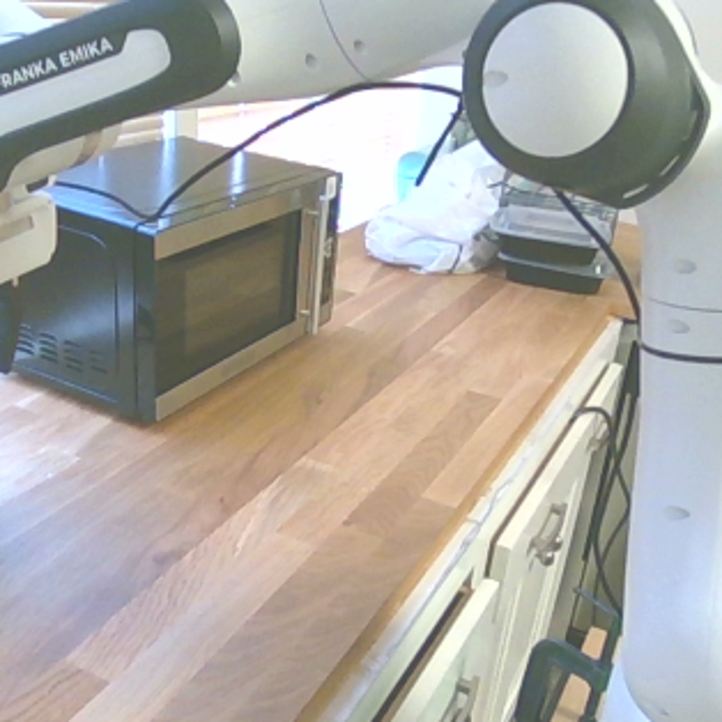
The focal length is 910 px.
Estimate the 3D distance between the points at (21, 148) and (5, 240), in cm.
24.8
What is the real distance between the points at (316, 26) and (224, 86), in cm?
6.2
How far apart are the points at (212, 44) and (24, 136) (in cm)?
13.2
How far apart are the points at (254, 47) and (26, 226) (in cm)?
37.1
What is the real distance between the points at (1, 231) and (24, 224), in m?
0.03
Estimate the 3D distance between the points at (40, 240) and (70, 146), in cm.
20.8
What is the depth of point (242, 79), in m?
0.52
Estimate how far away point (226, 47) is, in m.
0.50
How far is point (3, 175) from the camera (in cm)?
57.1
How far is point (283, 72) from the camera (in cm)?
52.2
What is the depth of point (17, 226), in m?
0.78
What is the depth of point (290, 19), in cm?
50.3
